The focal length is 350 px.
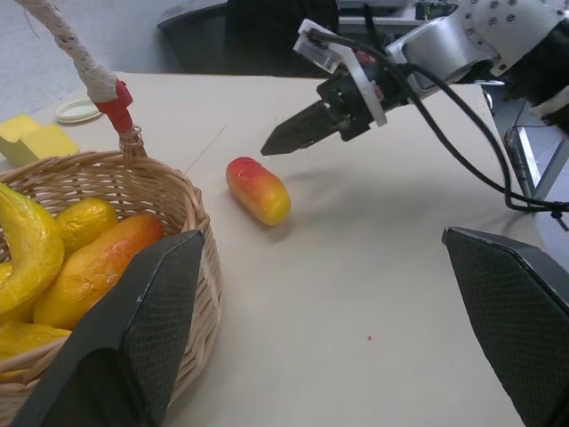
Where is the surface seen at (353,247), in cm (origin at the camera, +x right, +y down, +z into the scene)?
(6.7, 3.2, 33.9)

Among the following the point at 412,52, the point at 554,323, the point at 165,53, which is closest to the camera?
the point at 554,323

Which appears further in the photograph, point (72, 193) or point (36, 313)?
point (72, 193)

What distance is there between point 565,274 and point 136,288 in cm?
8.2

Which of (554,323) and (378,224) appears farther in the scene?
(378,224)

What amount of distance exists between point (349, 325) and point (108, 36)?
86.4cm

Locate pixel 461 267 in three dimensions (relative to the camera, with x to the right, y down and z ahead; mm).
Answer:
(48, 14, 94)

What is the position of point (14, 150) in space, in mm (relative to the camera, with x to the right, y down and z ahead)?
(-391, -94, 503)

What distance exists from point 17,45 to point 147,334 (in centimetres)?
79.8

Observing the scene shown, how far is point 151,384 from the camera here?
0.213 ft

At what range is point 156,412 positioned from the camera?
67 mm

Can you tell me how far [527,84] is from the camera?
0.944ft

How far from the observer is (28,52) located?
0.649 meters

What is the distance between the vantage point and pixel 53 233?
233 millimetres

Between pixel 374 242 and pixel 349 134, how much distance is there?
0.349 ft

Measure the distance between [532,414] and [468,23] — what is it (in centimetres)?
30.6

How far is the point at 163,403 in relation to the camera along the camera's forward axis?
7.0 centimetres

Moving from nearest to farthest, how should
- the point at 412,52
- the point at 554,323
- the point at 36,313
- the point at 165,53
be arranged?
the point at 554,323, the point at 36,313, the point at 412,52, the point at 165,53

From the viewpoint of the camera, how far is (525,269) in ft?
0.224

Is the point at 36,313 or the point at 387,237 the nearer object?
the point at 36,313

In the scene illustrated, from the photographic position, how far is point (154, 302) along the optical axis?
6.7 centimetres

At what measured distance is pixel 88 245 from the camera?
0.858 ft

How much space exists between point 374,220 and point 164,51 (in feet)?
2.732
